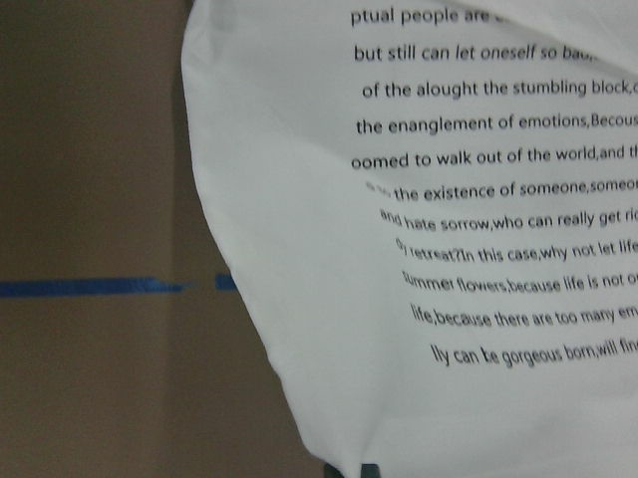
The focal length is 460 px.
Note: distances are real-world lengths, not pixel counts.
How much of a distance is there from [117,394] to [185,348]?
0.168 ft

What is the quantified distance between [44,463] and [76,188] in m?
0.171

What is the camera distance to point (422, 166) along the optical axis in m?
0.266

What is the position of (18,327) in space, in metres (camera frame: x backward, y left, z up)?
(-0.279, 0.182, -0.052)

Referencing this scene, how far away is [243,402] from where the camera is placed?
29.7cm

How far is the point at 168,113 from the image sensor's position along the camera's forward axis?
0.918 feet

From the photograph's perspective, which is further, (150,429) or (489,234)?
(150,429)

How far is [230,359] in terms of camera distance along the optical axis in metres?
0.294

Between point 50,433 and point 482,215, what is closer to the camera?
point 482,215

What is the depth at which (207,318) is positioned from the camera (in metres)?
0.291

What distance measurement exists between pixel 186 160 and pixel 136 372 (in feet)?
0.445

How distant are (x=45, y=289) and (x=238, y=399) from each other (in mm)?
136

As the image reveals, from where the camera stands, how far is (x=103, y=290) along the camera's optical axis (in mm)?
283

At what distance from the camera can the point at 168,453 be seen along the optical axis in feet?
0.966

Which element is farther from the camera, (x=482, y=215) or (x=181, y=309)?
(x=181, y=309)

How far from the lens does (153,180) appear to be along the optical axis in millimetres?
281

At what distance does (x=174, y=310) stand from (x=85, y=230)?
7.2 cm

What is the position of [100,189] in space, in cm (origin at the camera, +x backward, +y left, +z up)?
(-27.9, 13.2, 3.1)

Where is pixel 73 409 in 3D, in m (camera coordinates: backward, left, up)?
(-0.286, 0.153, -0.104)

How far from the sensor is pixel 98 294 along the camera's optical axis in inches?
11.14

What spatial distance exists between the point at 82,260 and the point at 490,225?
9.56 inches
